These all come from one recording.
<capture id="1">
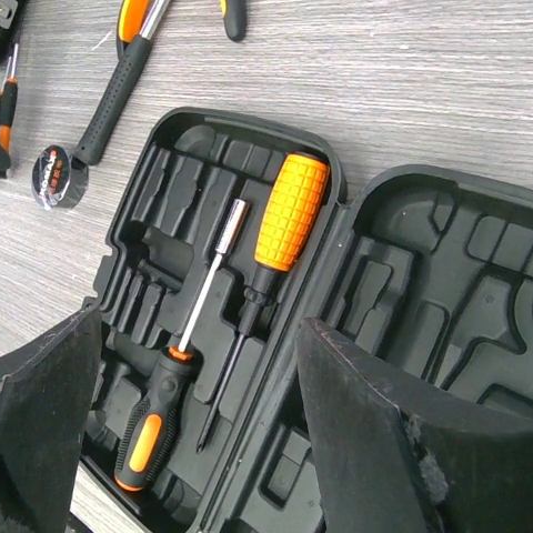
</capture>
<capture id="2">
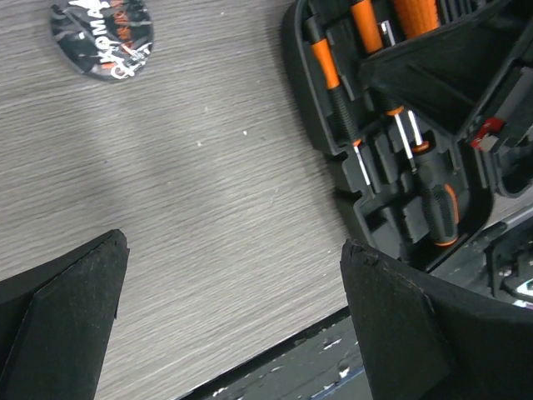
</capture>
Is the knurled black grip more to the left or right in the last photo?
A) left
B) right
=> B
